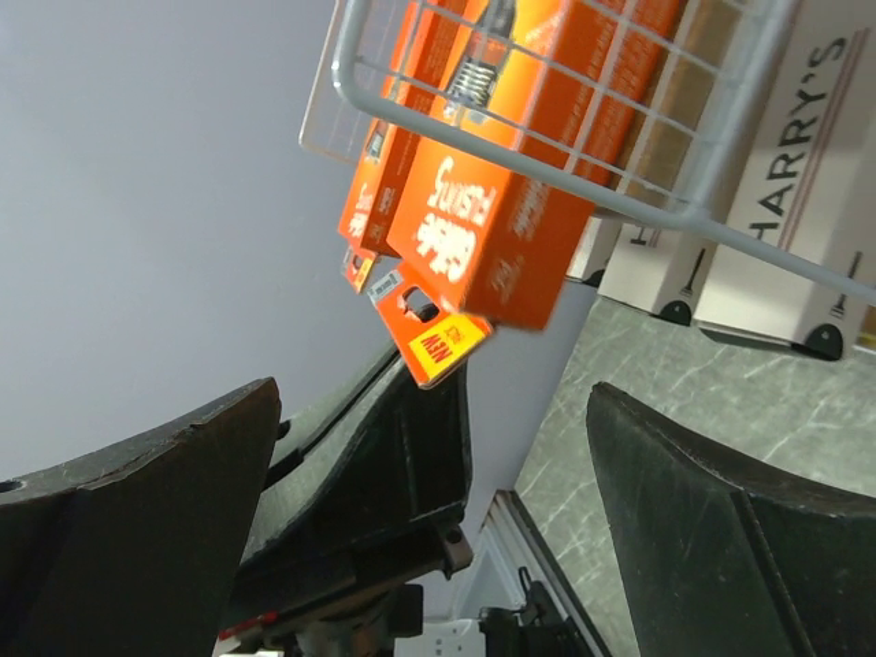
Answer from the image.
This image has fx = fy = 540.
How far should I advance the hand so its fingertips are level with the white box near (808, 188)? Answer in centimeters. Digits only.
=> 10.5
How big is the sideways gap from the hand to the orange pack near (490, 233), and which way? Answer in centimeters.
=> right: 1.5
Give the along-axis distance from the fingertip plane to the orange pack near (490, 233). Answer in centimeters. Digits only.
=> 1.8
